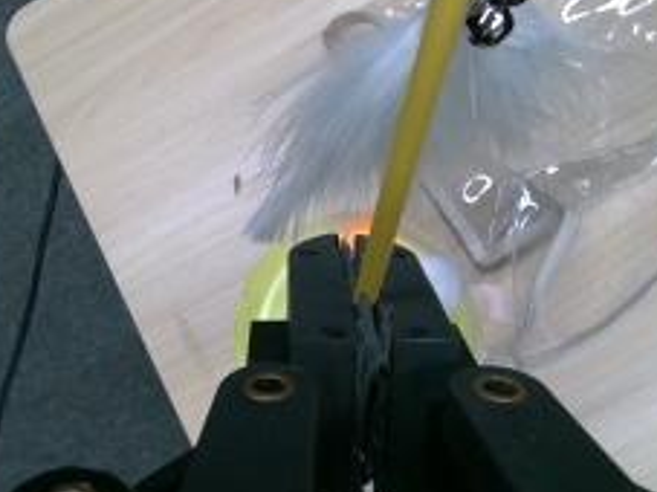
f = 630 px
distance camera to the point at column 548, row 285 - 42.4 centimeters
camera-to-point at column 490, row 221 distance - 42.9 centimeters
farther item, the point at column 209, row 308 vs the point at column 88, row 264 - The point at column 88, row 264
